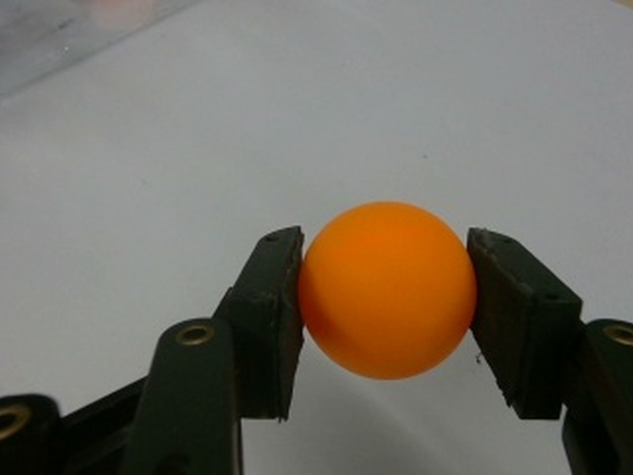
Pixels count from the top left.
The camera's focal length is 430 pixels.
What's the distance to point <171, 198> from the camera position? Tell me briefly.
From the viewpoint of this photo, point <171, 198> is 0.201 meters away.
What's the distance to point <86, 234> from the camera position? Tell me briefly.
From the viewpoint of this photo, point <86, 234> is 0.192 meters away.
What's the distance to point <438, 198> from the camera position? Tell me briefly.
From the viewpoint of this photo, point <438, 198> is 0.196 meters away.
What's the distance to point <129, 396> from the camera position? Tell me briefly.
From the viewpoint of this photo, point <129, 396> is 0.067 meters away.
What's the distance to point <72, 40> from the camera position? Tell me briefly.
From the viewpoint of this photo, point <72, 40> is 0.261 meters away.
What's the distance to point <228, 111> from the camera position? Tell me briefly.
From the viewpoint of this photo, point <228, 111> is 0.228 meters away.
